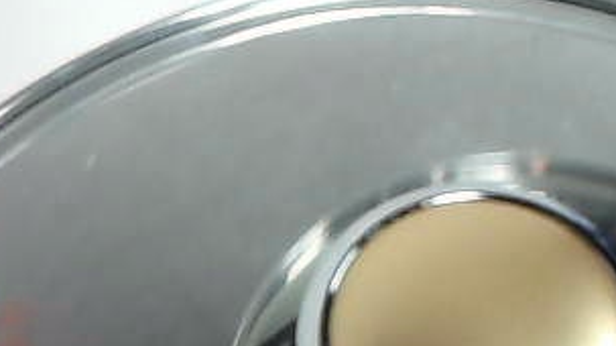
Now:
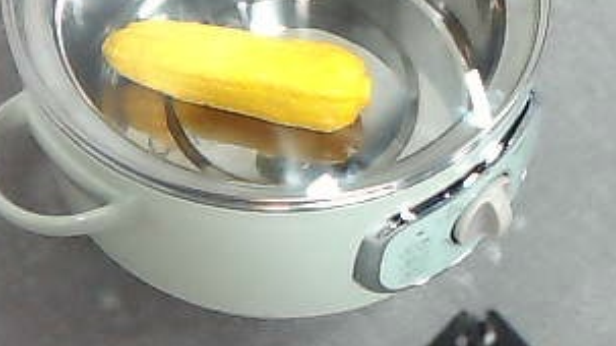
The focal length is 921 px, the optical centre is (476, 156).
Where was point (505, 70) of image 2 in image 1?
out of view
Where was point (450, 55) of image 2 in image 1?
out of view
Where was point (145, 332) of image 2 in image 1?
out of view
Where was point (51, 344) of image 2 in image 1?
out of view
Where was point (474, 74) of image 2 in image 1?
out of view
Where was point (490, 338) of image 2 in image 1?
on the gripper
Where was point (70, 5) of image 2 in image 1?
out of view
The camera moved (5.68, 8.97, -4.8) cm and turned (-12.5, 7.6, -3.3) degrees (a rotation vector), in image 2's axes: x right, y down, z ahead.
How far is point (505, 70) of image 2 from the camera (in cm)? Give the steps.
Same point in image 1: out of view, so can't triangulate
Depth ≈ 42.0 cm
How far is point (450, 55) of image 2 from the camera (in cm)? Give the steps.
Same point in image 1: out of view, so can't triangulate
Depth ≈ 51.2 cm
